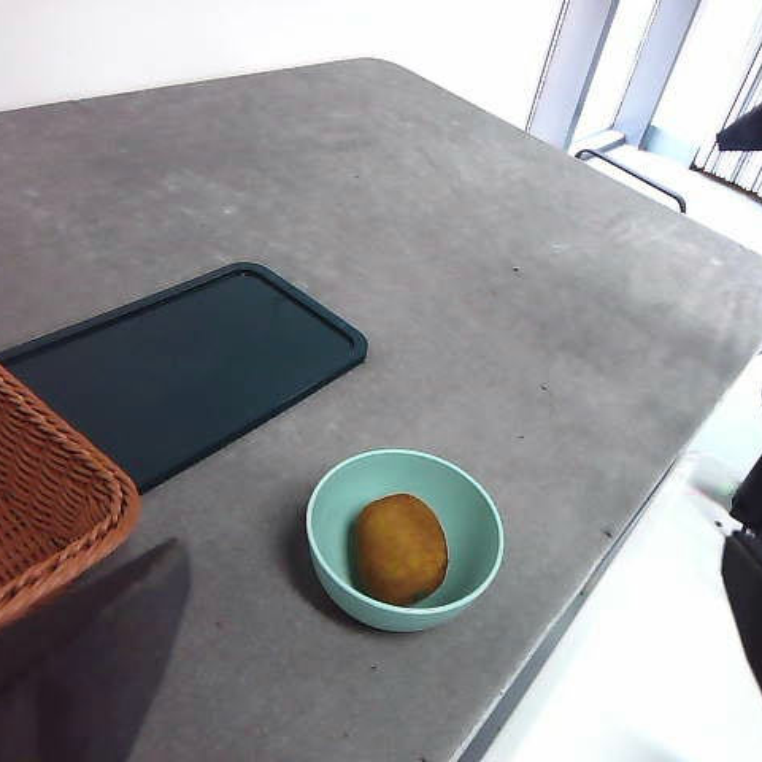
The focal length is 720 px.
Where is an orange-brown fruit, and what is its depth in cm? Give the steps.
Position in the image: (400, 548)
Edge pixels: (352, 561), (445, 539)
Apparent size = √((445 − 352)² + (561 − 539)²) = 96 px
Physical size ≈ 5.9 cm
Depth = focal length × physical size / apparent size = 720 × 5.9 / 96 = 44.2 cm
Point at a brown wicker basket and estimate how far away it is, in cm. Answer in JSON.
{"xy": [2, 477], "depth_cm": 42.6}
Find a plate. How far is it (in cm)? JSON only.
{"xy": [178, 373], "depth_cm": 55.2}
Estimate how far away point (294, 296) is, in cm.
65.7
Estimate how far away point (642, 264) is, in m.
0.887
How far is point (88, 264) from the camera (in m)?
0.627
